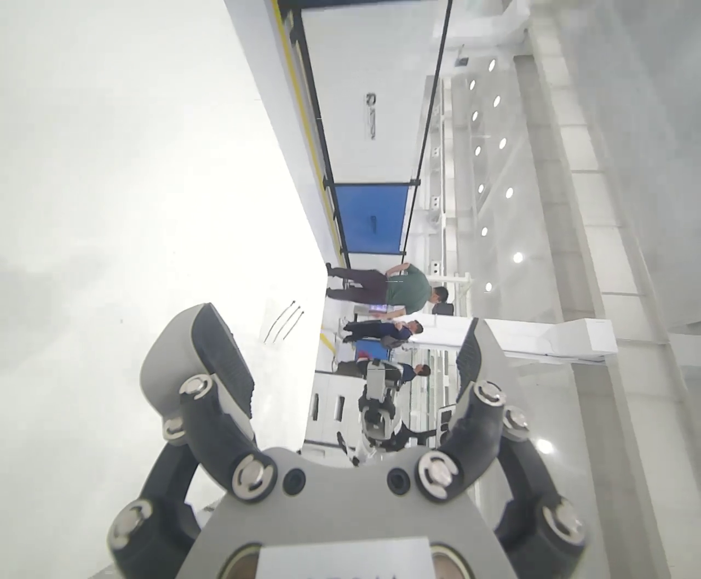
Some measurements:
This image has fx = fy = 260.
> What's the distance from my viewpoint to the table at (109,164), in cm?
18.9 cm
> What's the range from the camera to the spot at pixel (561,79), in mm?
3044 mm
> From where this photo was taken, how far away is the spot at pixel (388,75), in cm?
173.8 cm
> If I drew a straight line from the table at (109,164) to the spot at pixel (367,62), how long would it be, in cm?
218.1 cm
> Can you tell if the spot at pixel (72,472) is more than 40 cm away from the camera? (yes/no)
no
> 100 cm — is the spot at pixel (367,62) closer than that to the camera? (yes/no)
no
